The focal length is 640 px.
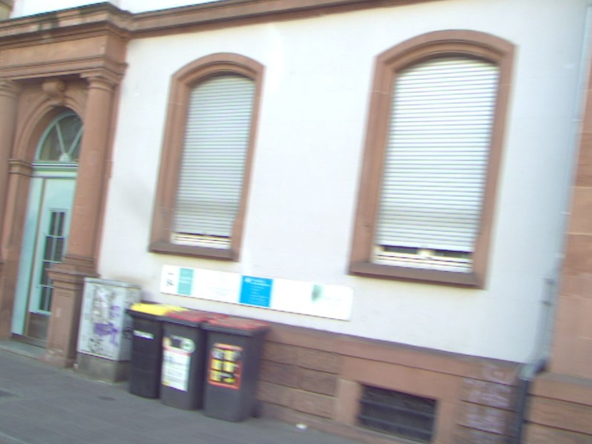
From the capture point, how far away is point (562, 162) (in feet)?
19.8

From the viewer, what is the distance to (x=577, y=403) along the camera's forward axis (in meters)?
5.09

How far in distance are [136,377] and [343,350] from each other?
2537mm

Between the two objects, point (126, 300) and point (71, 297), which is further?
point (71, 297)

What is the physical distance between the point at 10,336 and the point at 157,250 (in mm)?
3589

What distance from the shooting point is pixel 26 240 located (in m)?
10.3

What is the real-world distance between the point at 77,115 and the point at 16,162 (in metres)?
1.22

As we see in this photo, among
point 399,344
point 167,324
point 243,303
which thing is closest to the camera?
point 399,344

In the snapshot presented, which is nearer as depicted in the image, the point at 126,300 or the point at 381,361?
the point at 381,361

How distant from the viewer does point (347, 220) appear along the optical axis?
7.11 metres

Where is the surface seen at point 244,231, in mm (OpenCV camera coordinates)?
(-633, 120, 7781)

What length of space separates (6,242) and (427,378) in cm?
718

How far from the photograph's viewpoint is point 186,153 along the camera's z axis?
8.75 metres

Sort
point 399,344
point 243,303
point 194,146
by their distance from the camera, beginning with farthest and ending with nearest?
1. point 194,146
2. point 243,303
3. point 399,344

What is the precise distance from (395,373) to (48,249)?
7338 millimetres

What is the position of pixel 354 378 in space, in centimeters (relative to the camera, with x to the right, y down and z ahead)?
(62, 161, 667)

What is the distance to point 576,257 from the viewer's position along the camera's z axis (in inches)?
212

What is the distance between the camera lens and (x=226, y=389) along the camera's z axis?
6.67 metres

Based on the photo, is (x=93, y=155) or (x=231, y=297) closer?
(x=231, y=297)

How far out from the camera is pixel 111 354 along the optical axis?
803 centimetres

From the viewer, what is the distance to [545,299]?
5.92 m

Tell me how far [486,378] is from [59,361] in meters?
5.72

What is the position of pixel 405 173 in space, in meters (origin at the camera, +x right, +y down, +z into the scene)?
(1.19, -0.50, 7.06)
